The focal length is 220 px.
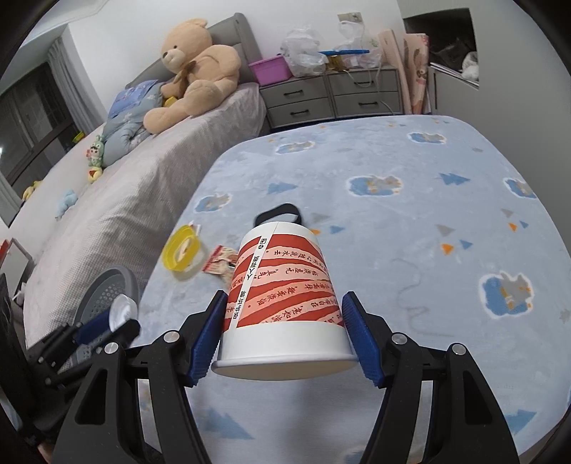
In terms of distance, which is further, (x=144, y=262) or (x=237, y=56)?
(x=237, y=56)

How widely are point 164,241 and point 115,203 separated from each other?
20.9 cm

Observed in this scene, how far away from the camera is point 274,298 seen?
0.299 ft

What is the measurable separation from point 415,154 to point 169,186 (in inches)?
28.22

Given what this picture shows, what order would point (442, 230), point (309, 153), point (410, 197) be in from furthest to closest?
point (309, 153)
point (410, 197)
point (442, 230)

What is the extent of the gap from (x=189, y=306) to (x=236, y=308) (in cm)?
21.0

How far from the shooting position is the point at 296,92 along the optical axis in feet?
3.997

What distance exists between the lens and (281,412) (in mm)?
155

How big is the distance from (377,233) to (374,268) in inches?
1.97

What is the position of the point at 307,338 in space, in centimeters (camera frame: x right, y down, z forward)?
(0.8, 3.8, 7.9)

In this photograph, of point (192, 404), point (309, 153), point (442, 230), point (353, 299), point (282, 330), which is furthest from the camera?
point (309, 153)

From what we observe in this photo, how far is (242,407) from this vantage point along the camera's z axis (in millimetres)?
165

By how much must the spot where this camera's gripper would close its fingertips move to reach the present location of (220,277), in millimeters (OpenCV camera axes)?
(-89, 14, 152)

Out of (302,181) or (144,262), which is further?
(144,262)

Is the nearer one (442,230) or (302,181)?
(442,230)

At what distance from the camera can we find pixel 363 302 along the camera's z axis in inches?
8.06

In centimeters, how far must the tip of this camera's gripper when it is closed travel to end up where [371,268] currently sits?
13.3

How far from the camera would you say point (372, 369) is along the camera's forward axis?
0.223 ft

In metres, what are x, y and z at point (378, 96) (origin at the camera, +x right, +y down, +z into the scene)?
(0.600, -0.923, 1.106)

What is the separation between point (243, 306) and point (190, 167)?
805 millimetres

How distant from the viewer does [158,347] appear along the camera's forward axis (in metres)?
0.065

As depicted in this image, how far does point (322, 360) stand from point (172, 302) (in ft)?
0.898

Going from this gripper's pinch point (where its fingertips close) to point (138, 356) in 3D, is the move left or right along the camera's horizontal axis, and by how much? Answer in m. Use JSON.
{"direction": "left", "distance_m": 0.061}

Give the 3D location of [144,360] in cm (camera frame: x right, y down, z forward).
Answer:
(-5.6, 4.8, 6.4)

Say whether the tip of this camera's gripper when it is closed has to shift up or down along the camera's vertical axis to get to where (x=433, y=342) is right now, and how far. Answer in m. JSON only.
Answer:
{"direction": "down", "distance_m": 0.059}

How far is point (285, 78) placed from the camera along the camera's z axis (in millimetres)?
1167

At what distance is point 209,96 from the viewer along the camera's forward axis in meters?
0.855
